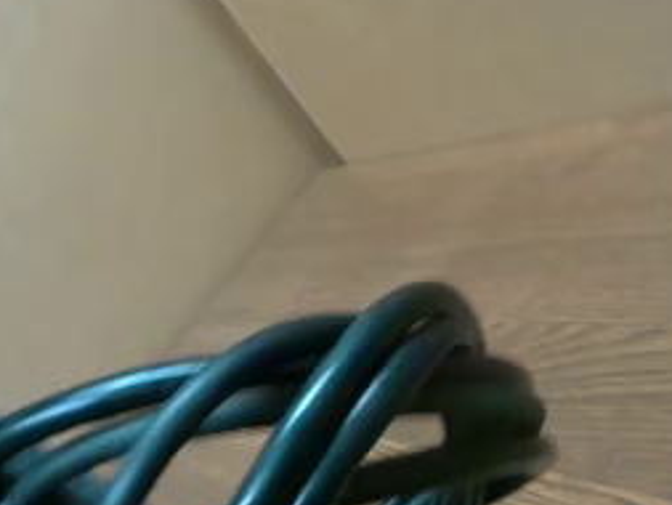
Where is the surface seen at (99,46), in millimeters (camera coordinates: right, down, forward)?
(-278, -243, 1022)

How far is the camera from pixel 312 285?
942mm

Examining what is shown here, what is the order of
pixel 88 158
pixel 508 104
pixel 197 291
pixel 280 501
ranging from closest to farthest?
pixel 280 501, pixel 508 104, pixel 88 158, pixel 197 291

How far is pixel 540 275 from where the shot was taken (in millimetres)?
686

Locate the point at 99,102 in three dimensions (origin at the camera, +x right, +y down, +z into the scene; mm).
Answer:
(-277, -177, 1022)

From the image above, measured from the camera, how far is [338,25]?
0.952 metres

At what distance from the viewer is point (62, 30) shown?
0.997 m

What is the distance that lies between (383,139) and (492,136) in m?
0.172

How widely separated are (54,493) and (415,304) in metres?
0.051

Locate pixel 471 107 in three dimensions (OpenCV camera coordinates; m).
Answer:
(0.145, -0.154, 0.913)

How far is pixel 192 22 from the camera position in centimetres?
109.2

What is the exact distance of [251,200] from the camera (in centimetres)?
114.1

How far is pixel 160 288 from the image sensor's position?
1065 millimetres

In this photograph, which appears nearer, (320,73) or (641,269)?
(641,269)

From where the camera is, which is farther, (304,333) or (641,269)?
(641,269)

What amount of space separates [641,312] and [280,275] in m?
0.513

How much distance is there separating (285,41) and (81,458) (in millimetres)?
967

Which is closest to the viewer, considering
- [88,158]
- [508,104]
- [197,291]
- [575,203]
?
[575,203]

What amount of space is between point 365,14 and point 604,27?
27.6cm

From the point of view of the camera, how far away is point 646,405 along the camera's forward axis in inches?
20.37

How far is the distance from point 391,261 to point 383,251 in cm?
3.6

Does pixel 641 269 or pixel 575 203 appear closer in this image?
pixel 641 269

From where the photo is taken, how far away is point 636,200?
0.677 m
